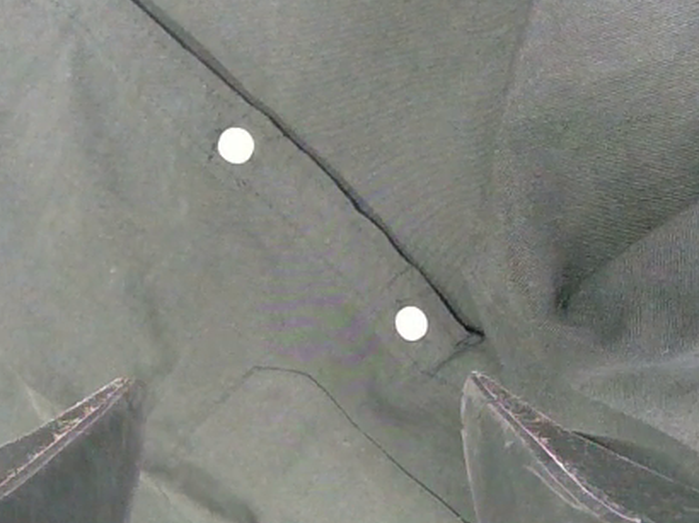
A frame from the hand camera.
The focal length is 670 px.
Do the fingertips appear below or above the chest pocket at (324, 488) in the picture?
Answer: above
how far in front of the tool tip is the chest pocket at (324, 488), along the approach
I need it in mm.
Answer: roughly 39mm
